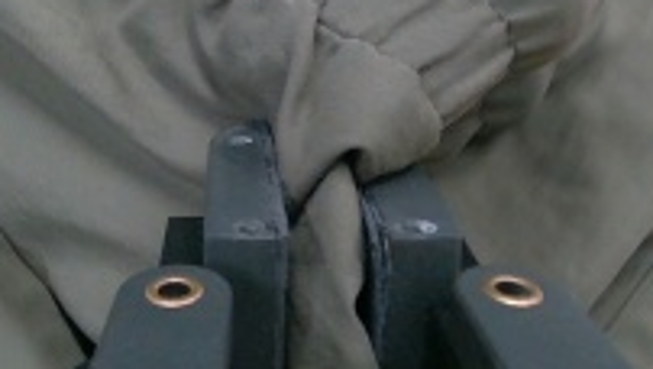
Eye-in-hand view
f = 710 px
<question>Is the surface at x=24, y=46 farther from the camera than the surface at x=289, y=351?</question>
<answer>Yep</answer>
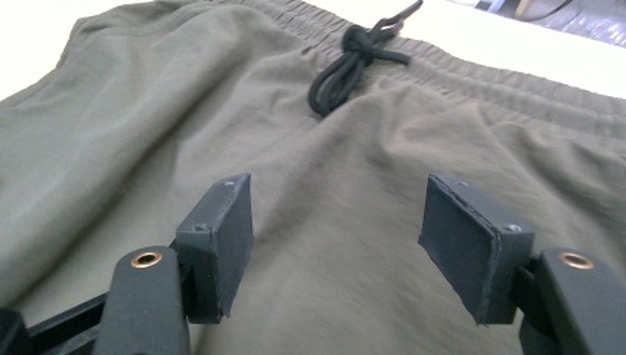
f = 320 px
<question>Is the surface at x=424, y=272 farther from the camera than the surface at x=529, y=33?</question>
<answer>Nope</answer>
